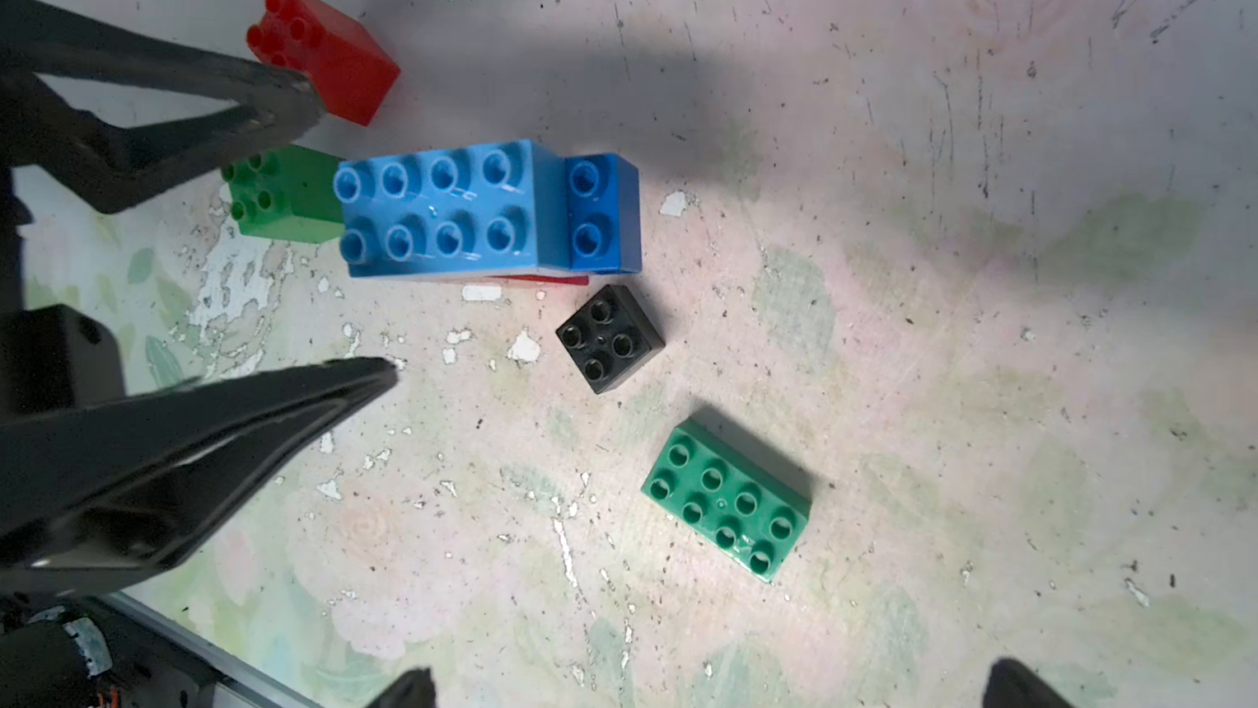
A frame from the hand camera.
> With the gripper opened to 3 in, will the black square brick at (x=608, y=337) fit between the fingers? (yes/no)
yes
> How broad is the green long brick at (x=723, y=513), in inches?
It measures about 1.4 in.
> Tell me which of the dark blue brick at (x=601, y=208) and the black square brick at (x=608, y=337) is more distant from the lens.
the black square brick
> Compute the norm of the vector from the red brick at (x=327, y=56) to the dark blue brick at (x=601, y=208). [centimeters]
17.0 cm
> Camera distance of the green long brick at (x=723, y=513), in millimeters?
Approximately 228 mm.
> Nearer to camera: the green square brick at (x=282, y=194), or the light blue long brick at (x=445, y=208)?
It's the light blue long brick.
